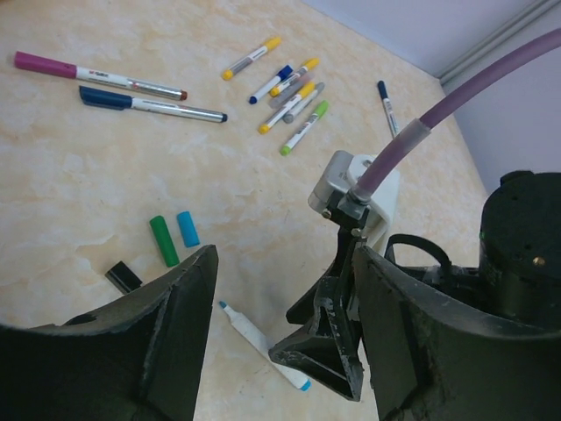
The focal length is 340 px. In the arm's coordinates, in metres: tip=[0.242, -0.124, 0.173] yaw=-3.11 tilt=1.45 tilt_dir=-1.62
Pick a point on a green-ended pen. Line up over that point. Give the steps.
Green-ended pen: pixel (159, 225)
Going straight down, the gripper lands at: (170, 326)
Offset right in the image ≈ -0.028 m
Offset up in the image ≈ 0.072 m
Image right, in the arm's axes = (cos(yaw), sin(yaw)) = (cos(-3.11), sin(-3.11)) = (-1.000, -0.032)
Image up, in the arm's axes = (-sin(yaw), cos(yaw)) = (0.032, -1.000)
Move = offset right * image right + offset up * image up = -0.028 * (-1.000, -0.032) + 0.072 * (0.032, -1.000) = (0.030, -0.071) m
New position = tip + move = (0.242, -0.124) + (0.030, -0.071) = (0.272, -0.195) m
Distance to move = sqrt(0.030^2 + (-0.071)^2) = 0.077 m
Lined up before the move (within 0.02 m)? 0.077 >= 0.02, so no
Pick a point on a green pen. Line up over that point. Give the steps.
Green pen: pixel (320, 110)
Going straight down, the gripper lands at: (170, 326)
Offset right in the image ≈ 0.150 m
Offset up in the image ≈ 0.314 m
Image right, in the arm's axes = (cos(yaw), sin(yaw)) = (cos(-3.11), sin(-3.11)) = (-1.000, -0.032)
Image up, in the arm's axes = (-sin(yaw), cos(yaw)) = (0.032, -1.000)
Move = offset right * image right + offset up * image up = 0.150 * (-1.000, -0.032) + 0.314 * (0.032, -1.000) = (-0.140, -0.319) m
New position = tip + move = (0.242, -0.124) + (-0.140, -0.319) = (0.102, -0.443) m
Distance to move = sqrt((-0.140)^2 + (-0.319)^2) = 0.348 m
Lined up before the move (within 0.02 m)? 0.348 >= 0.02, so no
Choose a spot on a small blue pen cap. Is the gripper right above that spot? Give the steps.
Small blue pen cap: pixel (92, 96)
Going straight down, the gripper lands at: (170, 326)
Offset right in the image ≈ -0.107 m
Offset up in the image ≈ 0.170 m
Image right, in the arm's axes = (cos(yaw), sin(yaw)) = (cos(-3.11), sin(-3.11)) = (-1.000, -0.032)
Image up, in the arm's axes = (-sin(yaw), cos(yaw)) = (0.032, -1.000)
Move = offset right * image right + offset up * image up = -0.107 * (-1.000, -0.032) + 0.170 * (0.032, -1.000) = (0.112, -0.167) m
New position = tip + move = (0.242, -0.124) + (0.112, -0.167) = (0.354, -0.291) m
Distance to move = sqrt(0.112^2 + (-0.167)^2) = 0.201 m
Lined up (within 0.02 m)? 0.201 >= 0.02, so no
